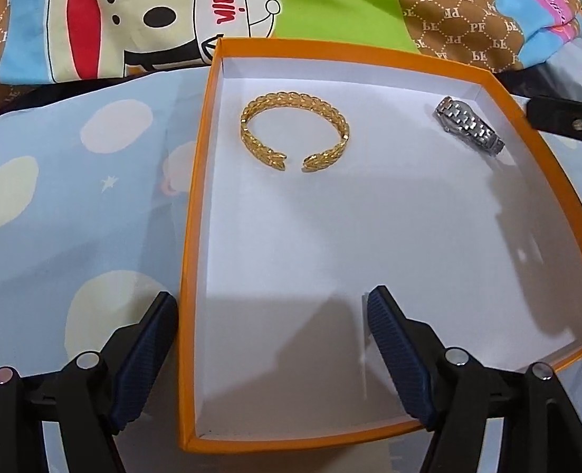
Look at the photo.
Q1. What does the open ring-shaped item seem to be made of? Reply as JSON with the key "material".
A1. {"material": "gold-coloured metal"}

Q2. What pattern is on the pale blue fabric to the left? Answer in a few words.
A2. Pale round spots

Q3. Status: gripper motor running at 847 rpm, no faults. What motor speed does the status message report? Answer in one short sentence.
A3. The gripper motor is running at 847 rpm.

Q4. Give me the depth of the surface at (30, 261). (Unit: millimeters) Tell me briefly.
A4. Estimated at 116 millimetres.

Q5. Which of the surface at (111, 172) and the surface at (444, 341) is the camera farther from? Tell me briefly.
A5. The farther one is the surface at (111, 172).

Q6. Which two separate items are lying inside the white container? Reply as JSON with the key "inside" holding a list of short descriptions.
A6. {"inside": ["gold open ring-shaped band", "small silver sparkly object"]}

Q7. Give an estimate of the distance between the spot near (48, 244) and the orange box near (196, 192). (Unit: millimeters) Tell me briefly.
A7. Close to 83 millimetres.

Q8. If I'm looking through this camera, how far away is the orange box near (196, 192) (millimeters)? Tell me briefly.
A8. Looks like 113 millimetres.

